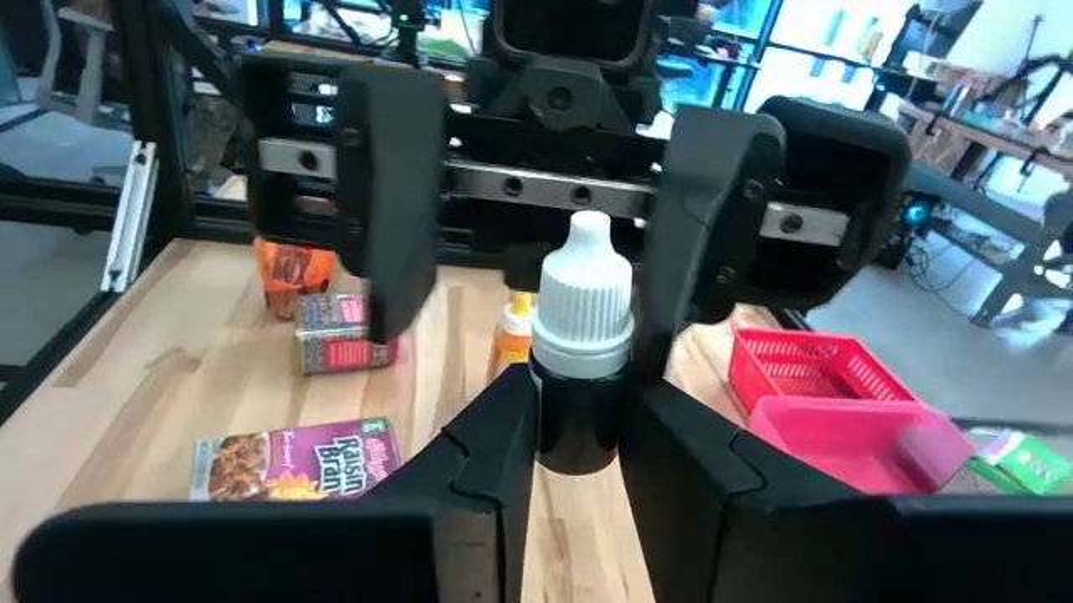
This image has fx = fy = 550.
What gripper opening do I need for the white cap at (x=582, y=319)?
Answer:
1.4 cm
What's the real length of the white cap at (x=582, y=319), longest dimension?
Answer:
2.6 cm
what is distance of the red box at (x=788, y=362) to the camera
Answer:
58.2 cm
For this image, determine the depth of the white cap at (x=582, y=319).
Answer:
8.3 cm
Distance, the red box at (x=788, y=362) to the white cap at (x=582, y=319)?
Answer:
57.0 cm
